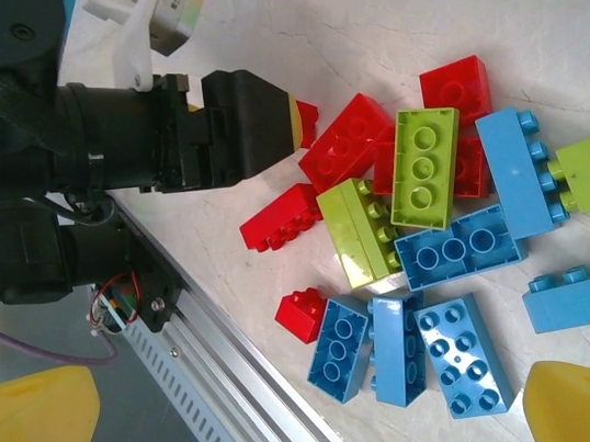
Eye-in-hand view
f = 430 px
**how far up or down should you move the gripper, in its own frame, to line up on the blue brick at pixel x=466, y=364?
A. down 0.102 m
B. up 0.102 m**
A

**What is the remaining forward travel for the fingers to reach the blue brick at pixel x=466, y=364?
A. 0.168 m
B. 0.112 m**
B

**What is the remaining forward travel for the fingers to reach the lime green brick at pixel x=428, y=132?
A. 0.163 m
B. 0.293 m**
A

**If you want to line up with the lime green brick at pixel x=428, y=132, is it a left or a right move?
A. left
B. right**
B

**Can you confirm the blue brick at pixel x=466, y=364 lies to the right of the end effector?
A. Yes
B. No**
A

